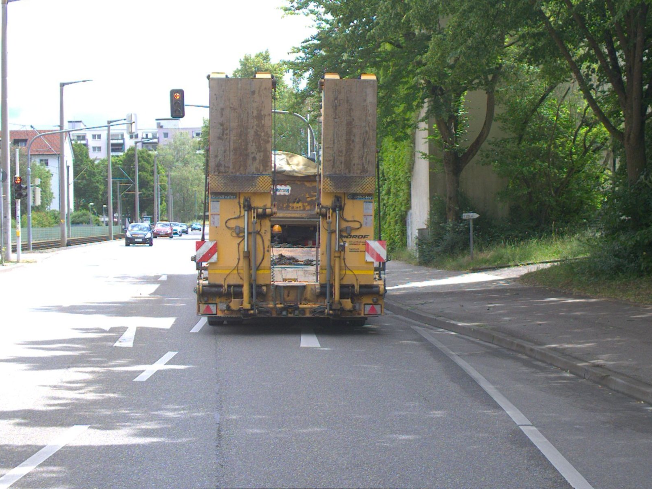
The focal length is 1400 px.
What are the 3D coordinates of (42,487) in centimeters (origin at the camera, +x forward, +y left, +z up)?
(814, 166, -141)

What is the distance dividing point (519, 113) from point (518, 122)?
1010mm

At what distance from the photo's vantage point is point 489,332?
1871 centimetres

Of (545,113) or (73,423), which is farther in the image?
(545,113)

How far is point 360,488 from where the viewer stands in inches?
326

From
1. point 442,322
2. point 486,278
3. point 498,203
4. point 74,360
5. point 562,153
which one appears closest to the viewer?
point 74,360

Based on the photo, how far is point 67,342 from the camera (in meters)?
17.8

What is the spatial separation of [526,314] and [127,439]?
40.2ft

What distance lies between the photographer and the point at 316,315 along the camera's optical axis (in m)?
18.4

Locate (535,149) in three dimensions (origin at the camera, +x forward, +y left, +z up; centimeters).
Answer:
(3892, -583, 263)

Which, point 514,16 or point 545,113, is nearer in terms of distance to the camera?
point 514,16

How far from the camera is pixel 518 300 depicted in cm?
2445

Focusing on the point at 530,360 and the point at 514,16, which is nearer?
the point at 530,360

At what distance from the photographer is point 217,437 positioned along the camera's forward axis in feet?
33.2

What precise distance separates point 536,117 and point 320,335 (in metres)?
21.8

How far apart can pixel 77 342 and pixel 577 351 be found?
6359 millimetres

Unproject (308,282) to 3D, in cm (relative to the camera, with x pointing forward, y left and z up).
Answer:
(1860, 23, -51)

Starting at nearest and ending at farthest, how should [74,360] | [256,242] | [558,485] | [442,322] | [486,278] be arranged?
[558,485], [74,360], [256,242], [442,322], [486,278]

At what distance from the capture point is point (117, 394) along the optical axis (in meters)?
12.6

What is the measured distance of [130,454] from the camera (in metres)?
9.39

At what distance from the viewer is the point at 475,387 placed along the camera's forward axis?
13.4 metres

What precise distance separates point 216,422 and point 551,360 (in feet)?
19.4

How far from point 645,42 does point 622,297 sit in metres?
5.84
